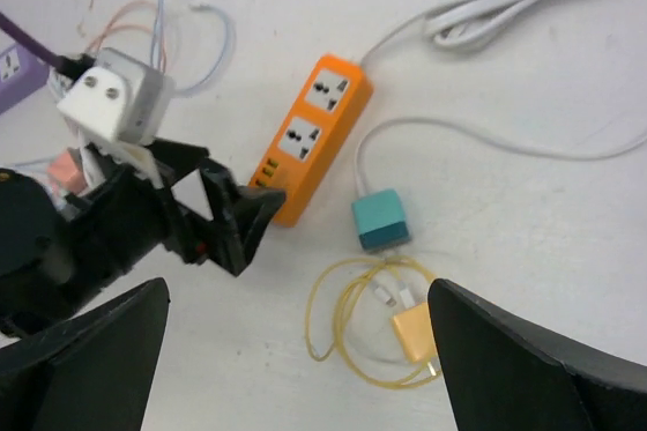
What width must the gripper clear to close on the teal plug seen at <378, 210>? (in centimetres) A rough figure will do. It measures about 4 cm.
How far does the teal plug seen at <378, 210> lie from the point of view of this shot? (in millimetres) That's 382 mm.
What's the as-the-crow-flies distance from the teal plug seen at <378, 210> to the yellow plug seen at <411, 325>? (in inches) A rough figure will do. Somewhere around 4 in.
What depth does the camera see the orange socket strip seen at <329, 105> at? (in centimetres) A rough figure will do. Looks like 40 cm.
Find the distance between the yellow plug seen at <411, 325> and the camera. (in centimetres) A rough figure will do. I'd say 36 cm.
